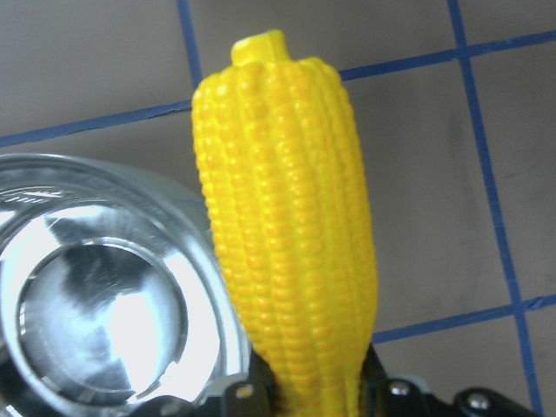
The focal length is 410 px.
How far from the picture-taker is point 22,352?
296mm

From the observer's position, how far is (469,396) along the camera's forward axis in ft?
0.351

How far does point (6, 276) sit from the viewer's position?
0.930ft

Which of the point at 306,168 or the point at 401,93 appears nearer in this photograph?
the point at 306,168

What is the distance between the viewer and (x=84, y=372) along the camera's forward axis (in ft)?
0.984

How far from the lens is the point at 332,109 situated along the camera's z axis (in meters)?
0.117

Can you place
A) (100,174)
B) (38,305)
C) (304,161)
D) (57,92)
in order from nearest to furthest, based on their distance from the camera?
1. (304,161)
2. (100,174)
3. (38,305)
4. (57,92)

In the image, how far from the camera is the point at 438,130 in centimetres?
36.5

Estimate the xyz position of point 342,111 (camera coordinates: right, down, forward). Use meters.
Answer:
(0.019, -0.029, 0.119)

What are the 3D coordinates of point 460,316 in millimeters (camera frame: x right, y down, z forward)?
(165, 98, 365)

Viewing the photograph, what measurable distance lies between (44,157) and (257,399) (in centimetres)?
19.0

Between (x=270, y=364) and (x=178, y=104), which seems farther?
(x=178, y=104)

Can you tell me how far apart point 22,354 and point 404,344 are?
30.9cm

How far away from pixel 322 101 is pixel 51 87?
331mm

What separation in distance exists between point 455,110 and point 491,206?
0.093 m

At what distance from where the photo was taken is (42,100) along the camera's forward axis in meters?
0.357

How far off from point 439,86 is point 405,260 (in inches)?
6.25

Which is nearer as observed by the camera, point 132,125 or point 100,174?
point 100,174

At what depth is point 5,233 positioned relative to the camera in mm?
269

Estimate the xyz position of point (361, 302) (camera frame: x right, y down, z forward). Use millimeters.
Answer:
(26, 29, 125)

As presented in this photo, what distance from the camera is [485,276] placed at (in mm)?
366

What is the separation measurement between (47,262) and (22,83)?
172 millimetres

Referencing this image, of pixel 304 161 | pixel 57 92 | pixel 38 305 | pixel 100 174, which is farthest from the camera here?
pixel 57 92
